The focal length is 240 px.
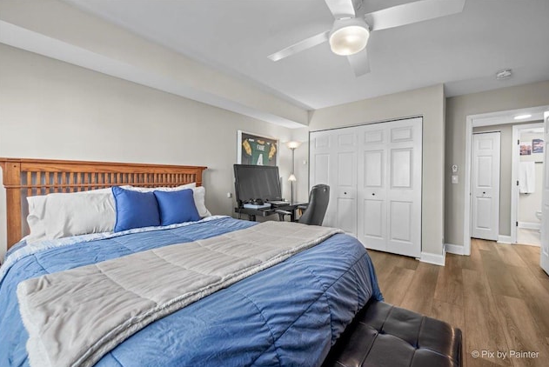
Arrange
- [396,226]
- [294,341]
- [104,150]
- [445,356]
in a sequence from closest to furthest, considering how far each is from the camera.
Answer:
[294,341] < [445,356] < [104,150] < [396,226]

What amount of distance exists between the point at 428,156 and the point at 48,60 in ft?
14.5

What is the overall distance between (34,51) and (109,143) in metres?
0.89

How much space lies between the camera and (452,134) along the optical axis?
12.2ft

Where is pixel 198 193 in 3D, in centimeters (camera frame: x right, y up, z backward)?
(-90, -12, -285)

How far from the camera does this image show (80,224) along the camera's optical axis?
188 cm

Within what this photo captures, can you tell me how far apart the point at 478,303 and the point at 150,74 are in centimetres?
387

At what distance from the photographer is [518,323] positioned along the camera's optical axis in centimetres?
198

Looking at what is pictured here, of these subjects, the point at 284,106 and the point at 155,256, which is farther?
the point at 284,106

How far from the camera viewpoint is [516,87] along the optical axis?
10.7ft

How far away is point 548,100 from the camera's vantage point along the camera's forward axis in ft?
10.1

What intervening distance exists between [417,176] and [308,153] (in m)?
1.94

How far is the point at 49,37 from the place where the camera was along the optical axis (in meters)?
1.78

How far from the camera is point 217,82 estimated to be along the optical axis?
2.93 metres

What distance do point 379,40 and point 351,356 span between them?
8.29ft

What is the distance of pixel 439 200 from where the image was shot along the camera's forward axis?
3293 millimetres

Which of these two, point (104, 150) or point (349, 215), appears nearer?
point (104, 150)

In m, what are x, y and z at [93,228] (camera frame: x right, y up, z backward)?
(-1.46, -0.36, -1.93)

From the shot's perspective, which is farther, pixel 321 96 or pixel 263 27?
pixel 321 96

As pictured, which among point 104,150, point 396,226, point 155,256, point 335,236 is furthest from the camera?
point 396,226

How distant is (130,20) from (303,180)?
3602mm

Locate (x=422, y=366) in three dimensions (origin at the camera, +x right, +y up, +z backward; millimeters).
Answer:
(606, -750, -986)

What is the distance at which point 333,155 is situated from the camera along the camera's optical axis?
437 centimetres
